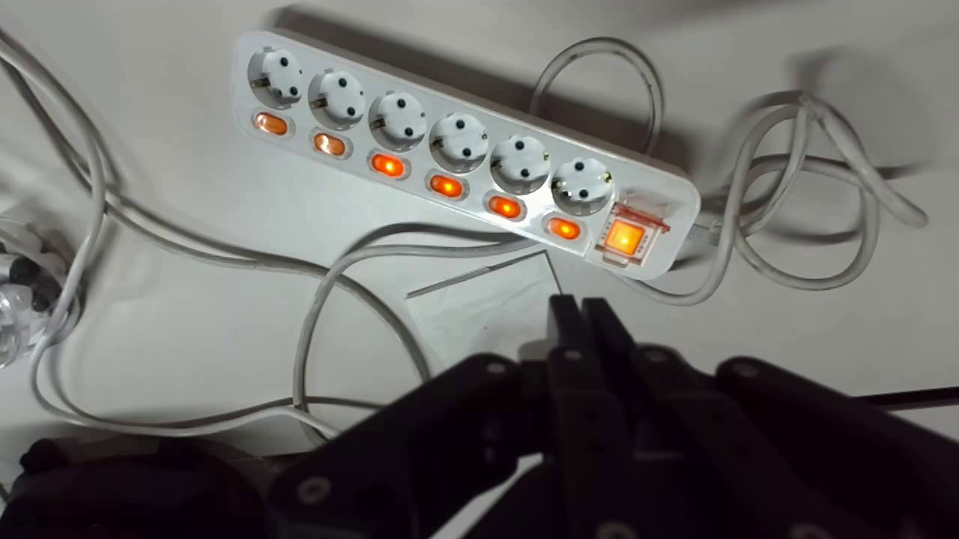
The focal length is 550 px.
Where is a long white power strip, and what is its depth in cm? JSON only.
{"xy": [567, 189], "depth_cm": 37.4}
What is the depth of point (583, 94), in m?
0.379
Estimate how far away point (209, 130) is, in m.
0.421
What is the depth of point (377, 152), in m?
0.369
